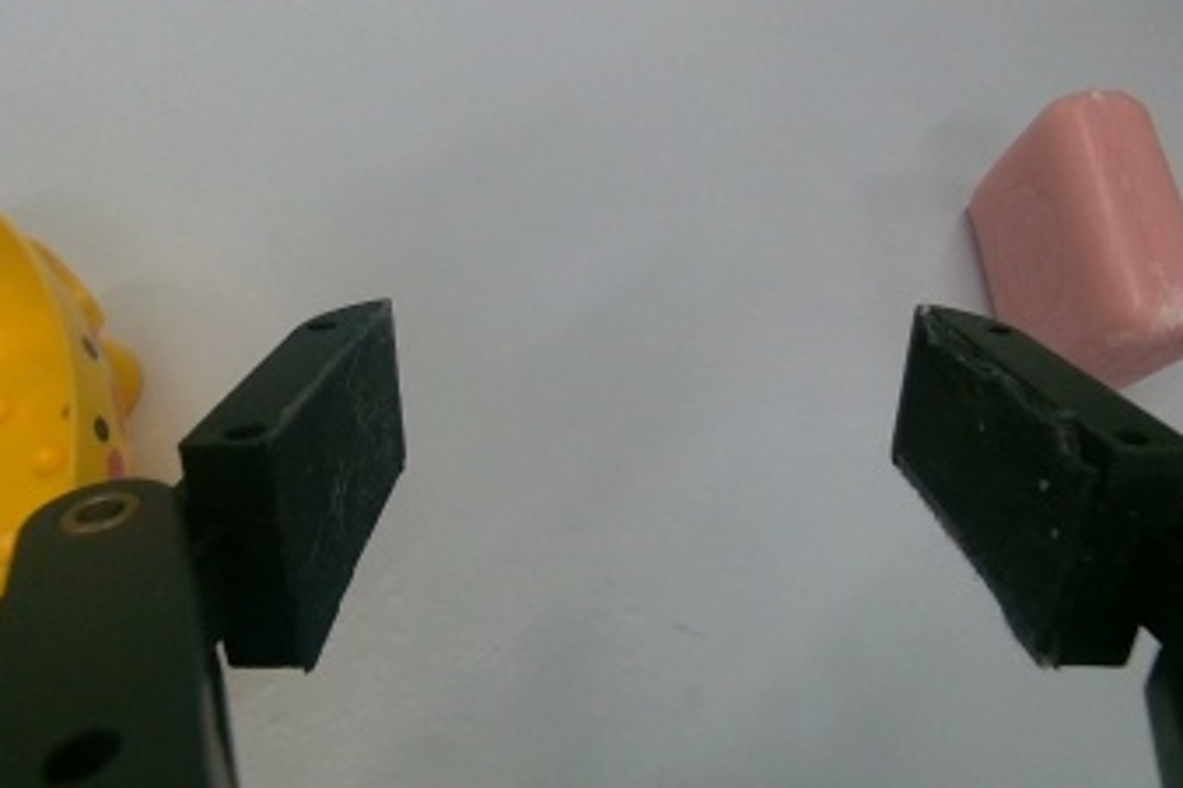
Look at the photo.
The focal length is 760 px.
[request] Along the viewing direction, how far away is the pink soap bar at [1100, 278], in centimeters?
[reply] About 19.1 centimetres
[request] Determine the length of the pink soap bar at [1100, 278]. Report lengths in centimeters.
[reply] About 7.6 centimetres
